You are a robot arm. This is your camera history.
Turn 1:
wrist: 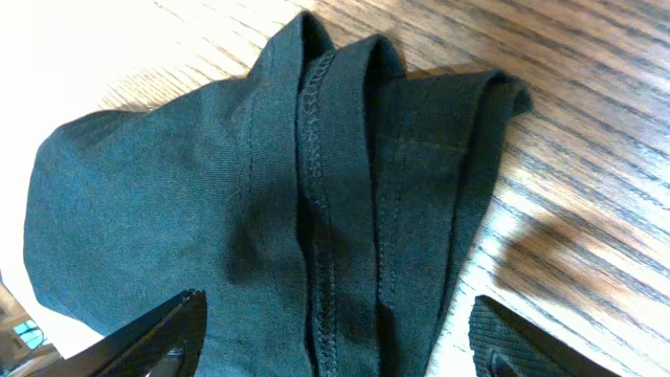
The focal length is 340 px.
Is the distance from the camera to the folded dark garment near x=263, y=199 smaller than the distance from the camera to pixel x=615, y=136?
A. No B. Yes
A. No

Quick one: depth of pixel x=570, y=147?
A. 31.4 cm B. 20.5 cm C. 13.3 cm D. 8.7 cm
D. 8.7 cm

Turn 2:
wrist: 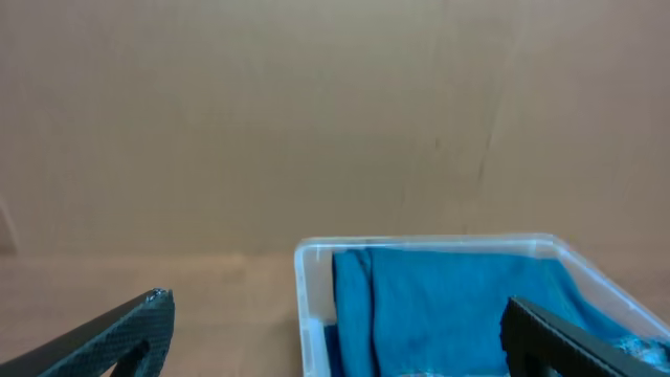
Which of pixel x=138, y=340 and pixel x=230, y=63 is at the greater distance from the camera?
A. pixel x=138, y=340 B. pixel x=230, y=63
B. pixel x=230, y=63

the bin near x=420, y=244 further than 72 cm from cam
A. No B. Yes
A. No

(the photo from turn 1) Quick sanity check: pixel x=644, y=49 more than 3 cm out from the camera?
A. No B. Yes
B. Yes

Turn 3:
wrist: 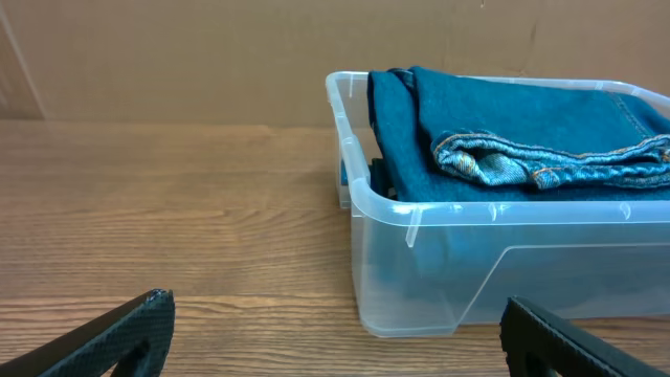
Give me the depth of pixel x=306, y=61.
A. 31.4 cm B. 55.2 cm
B. 55.2 cm

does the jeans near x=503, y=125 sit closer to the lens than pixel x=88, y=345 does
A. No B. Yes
A. No

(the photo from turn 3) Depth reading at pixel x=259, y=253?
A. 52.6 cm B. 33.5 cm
B. 33.5 cm

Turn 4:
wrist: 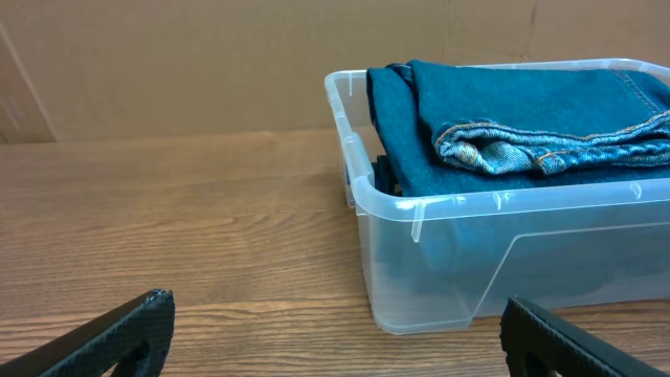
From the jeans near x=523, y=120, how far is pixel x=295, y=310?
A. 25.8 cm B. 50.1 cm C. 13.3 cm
A. 25.8 cm

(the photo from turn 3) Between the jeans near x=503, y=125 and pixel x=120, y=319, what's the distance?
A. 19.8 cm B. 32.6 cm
B. 32.6 cm

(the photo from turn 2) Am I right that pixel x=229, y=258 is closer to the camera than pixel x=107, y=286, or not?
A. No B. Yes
A. No

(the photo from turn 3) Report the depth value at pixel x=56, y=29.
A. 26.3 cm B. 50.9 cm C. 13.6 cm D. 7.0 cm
B. 50.9 cm

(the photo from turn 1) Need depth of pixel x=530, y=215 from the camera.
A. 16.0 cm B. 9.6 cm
B. 9.6 cm

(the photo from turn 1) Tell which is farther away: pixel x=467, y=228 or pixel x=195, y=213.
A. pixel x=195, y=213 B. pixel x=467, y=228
A. pixel x=195, y=213

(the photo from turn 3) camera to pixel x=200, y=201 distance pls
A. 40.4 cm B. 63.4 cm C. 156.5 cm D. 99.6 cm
A. 40.4 cm

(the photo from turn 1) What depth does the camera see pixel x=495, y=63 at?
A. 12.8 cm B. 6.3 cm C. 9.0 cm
C. 9.0 cm

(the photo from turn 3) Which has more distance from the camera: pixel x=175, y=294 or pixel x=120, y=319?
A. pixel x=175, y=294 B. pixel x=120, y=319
A. pixel x=175, y=294

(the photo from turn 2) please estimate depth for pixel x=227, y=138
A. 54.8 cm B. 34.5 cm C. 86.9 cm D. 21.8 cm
A. 54.8 cm

